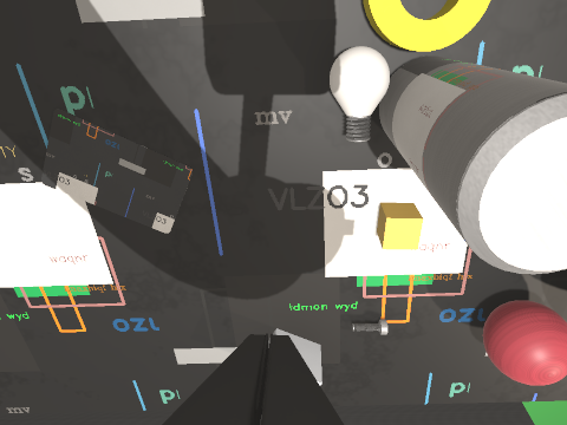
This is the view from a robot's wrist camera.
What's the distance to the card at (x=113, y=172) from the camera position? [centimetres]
about 24.2 centimetres
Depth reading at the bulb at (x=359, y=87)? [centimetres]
about 17.9 centimetres
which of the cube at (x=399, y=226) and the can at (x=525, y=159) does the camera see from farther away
the cube
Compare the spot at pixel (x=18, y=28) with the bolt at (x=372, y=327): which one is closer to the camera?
the spot at pixel (x=18, y=28)
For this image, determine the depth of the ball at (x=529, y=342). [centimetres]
about 22.6 centimetres
